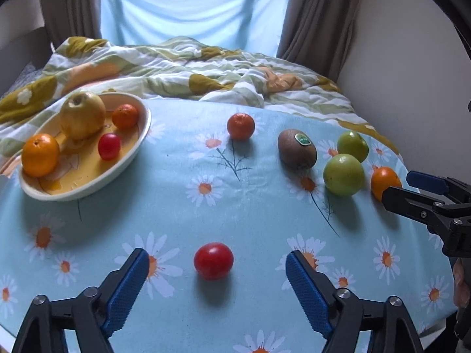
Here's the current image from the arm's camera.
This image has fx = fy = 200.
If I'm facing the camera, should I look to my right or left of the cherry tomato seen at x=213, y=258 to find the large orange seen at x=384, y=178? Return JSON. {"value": "left"}
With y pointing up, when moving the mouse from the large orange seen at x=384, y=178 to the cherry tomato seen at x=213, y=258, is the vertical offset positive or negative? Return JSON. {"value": "negative"}
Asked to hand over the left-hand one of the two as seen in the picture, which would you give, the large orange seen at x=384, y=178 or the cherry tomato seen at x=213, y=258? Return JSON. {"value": "the cherry tomato"}
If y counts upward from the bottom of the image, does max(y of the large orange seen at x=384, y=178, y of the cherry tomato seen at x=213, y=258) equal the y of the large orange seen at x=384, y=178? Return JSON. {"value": "yes"}
